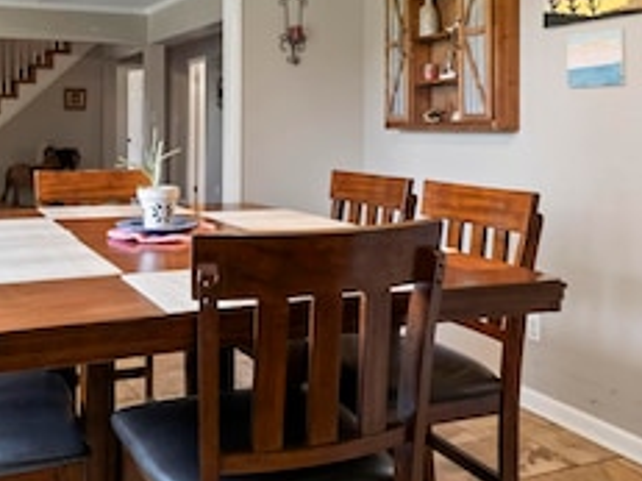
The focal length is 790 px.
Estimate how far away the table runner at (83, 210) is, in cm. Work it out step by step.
Opposite edges: (41, 214), (139, 210)
Actual size ≈ 34.3 cm
Apparent size = sqrt((139 - 41)^2 + (214 - 210)^2) = 98 px
Distance from the camera = focal length * actual size / apparent size = 790 * 34.3 / 98 = 276.5 cm
